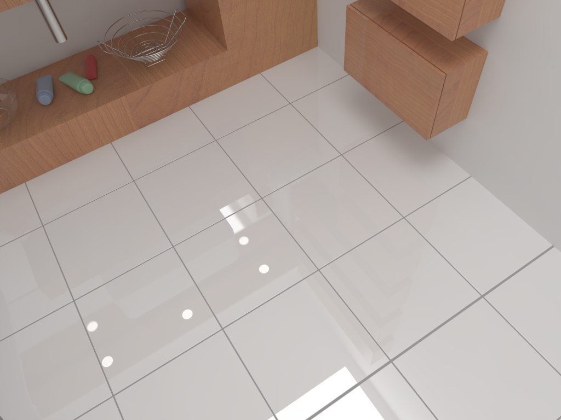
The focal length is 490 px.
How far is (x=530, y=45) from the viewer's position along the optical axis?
1194 millimetres

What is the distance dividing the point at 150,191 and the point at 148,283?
0.36 meters

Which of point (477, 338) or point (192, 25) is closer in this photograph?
point (477, 338)

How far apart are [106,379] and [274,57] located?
1365mm

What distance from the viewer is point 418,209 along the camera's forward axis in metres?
1.57

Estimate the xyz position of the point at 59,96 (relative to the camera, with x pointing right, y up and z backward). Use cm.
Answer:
(-80, 41, -176)

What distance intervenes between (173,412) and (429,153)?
116 centimetres

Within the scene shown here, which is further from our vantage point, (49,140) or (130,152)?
(130,152)

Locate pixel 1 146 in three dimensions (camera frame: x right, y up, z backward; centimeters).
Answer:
(-94, 21, -163)

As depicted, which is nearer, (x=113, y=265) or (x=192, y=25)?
(x=113, y=265)

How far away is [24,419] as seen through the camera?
1.27 m

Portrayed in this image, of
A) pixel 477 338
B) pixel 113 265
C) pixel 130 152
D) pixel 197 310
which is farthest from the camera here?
pixel 130 152

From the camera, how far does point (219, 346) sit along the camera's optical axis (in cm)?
135

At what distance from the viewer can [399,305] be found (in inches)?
54.5

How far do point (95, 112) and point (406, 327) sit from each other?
49.9 inches

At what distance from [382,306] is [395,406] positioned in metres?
0.27

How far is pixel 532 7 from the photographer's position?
1.14m

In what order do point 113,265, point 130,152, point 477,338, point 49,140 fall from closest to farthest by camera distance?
1. point 477,338
2. point 113,265
3. point 49,140
4. point 130,152

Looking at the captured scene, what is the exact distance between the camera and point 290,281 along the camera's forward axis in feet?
4.77

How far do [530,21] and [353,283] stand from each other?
0.82 meters

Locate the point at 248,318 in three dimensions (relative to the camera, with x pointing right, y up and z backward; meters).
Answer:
(-0.09, -0.31, -1.39)

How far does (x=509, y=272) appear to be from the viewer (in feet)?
4.66

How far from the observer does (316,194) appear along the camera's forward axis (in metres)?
1.63
